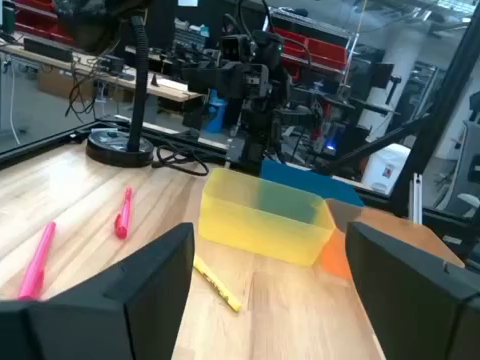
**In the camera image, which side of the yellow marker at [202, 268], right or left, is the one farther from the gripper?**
left

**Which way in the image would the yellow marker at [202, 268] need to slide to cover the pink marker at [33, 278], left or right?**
left

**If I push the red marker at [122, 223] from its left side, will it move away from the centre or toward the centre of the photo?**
toward the centre

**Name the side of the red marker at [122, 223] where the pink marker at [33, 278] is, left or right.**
left

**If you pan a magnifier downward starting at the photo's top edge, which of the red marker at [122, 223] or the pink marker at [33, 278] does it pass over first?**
the red marker

